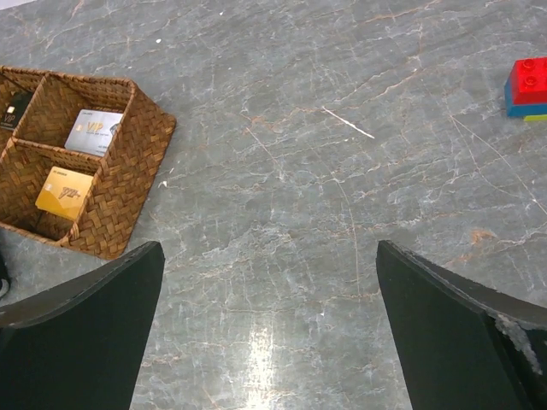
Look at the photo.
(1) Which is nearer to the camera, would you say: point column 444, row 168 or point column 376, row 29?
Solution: Point column 444, row 168.
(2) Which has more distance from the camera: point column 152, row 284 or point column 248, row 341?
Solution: Point column 248, row 341.
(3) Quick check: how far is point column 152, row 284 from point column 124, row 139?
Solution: About 29.0 centimeters.
